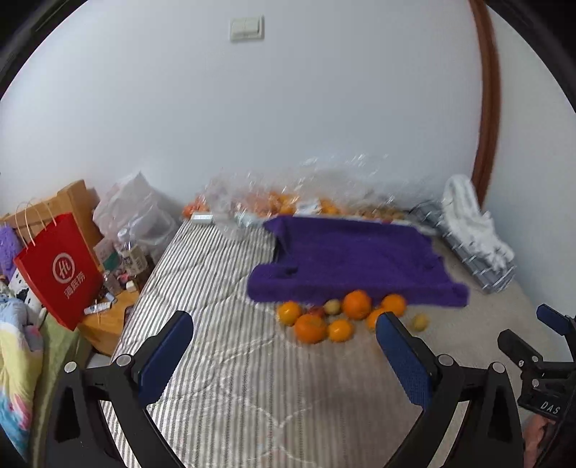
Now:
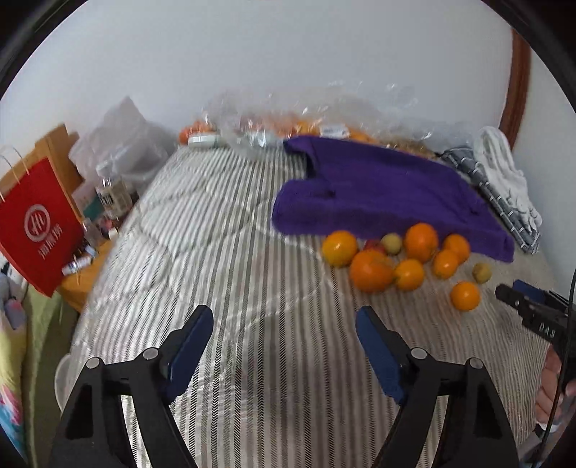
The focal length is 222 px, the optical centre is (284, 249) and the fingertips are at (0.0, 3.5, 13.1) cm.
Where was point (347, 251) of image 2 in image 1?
[292, 314]
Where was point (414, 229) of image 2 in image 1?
[350, 296]
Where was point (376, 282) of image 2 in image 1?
[311, 336]
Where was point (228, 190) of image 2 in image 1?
[220, 266]
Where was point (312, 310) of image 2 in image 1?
[267, 353]
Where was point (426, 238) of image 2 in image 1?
[359, 302]
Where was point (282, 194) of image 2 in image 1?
[252, 276]
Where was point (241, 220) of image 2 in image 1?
[227, 291]
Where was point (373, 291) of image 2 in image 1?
[312, 342]
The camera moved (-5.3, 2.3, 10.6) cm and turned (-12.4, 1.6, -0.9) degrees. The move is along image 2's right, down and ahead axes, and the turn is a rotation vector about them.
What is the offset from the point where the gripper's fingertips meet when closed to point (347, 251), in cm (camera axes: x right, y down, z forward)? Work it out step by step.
Match in image 1: (292, 314)
Lens distortion: small
Corrected for the turn = (292, 314) rotated by (12.4, -1.6, 0.9) degrees = (285, 264)
Disparity in x = 285 - 347 = -62 px
Pixels from centre = 285 - 284 = 1 px
Depth = (focal length * move right - pixels from centre * move ahead) / disparity = (222 * (-5.3) - 1 * 10.6) / (-62) = (-1176.6 - 10.6) / (-62) = -1187.2 / (-62) = 19.1 cm
Right of the camera ~ 5.6 cm
Down from the camera ~ 0.1 cm
From the fingertips = (right, down, depth) - fingertips = (5.6, 0.1, 19.1) - (0.0, 3.5, 13.1) = (5.6, -3.4, 6.0) cm
Between the fingers? no
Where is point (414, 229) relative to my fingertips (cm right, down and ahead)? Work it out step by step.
Match in image 1: (350, 296)
Lens distortion: too large to triangulate
Estimated depth ~ 20.0 cm
Right of the camera ~ 13.4 cm
Down from the camera ~ -2.1 cm
From the fingertips = (right, down, depth) - fingertips = (13.4, -2.1, 20.0) - (0.0, 3.5, 13.1) = (13.4, -5.6, 6.9) cm
Between the fingers? no
